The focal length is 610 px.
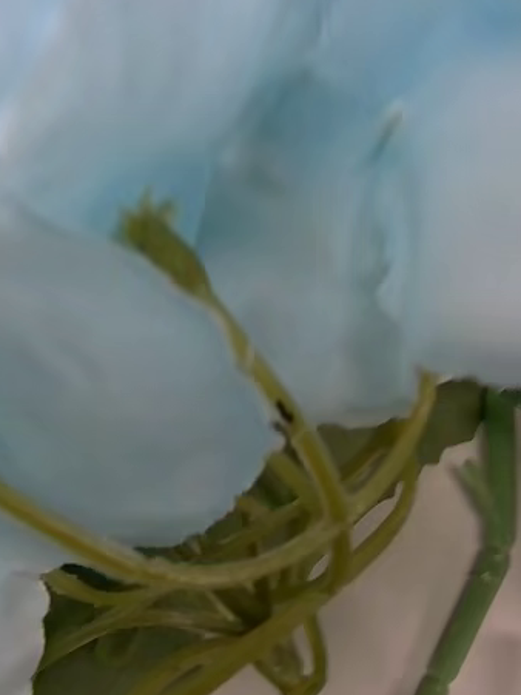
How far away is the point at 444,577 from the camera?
12.2 centimetres

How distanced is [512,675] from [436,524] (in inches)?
1.73

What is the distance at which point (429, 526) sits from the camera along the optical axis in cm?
11.9

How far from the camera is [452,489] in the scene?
118 mm

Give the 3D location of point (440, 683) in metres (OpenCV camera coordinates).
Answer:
(0.039, 0.074, 0.127)

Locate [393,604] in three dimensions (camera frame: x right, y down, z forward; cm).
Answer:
(2.8, 5.4, 12.2)

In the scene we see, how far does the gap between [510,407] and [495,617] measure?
0.047 m

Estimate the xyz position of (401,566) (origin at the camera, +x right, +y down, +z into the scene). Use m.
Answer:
(0.029, 0.045, 0.120)

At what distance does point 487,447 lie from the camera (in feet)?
0.383

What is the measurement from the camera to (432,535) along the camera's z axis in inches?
4.71

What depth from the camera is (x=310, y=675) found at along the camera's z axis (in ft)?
0.402

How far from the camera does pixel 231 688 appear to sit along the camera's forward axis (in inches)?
4.78

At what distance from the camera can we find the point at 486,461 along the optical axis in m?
0.117

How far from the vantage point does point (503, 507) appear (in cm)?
12.0
